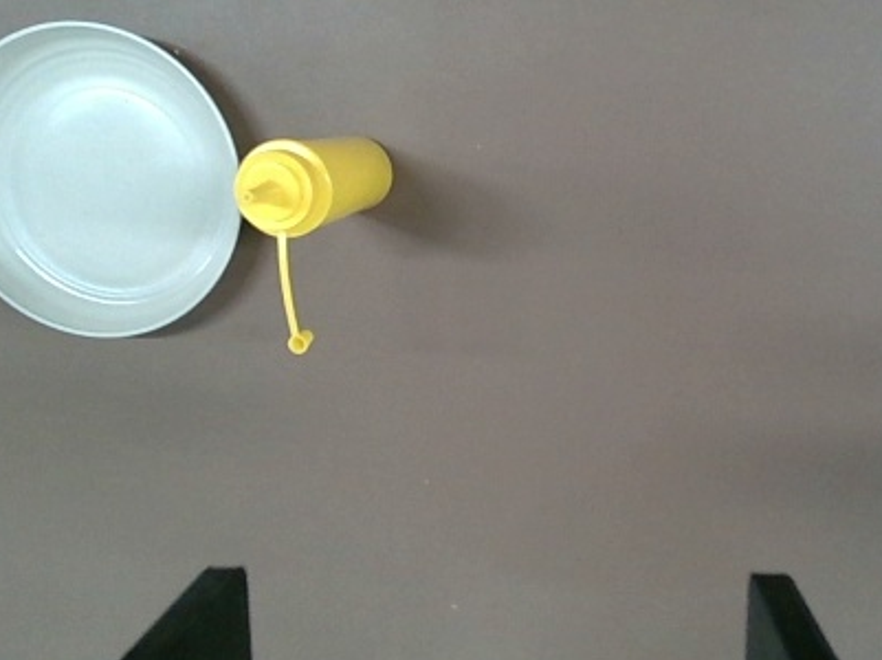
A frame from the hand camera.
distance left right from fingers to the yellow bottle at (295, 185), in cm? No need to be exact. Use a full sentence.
With respect to the gripper tips, the lateral displacement of the yellow bottle at (295, 185) is 11 cm to the left.
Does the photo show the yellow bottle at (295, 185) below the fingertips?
No.
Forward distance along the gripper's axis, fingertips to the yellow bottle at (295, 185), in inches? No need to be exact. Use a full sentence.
The gripper's remaining advance to be level with the yellow bottle at (295, 185) is 10 in.
